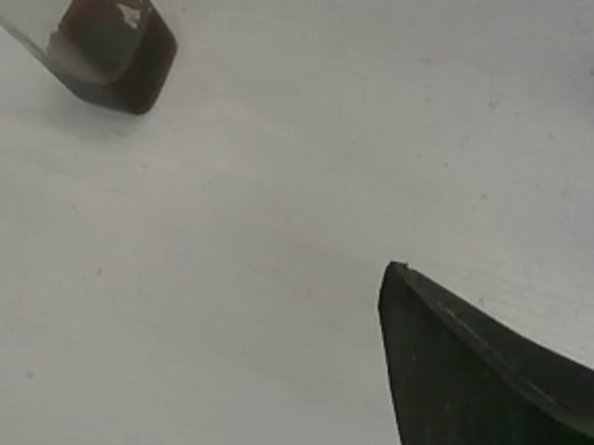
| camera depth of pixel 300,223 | 16.2 in. |
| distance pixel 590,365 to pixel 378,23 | 7.8 in. |
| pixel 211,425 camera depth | 15.4 in. |
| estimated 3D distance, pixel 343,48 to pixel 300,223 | 3.9 in. |
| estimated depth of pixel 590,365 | 14.5 in. |
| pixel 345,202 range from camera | 16.1 in. |
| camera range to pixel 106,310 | 16.5 in. |
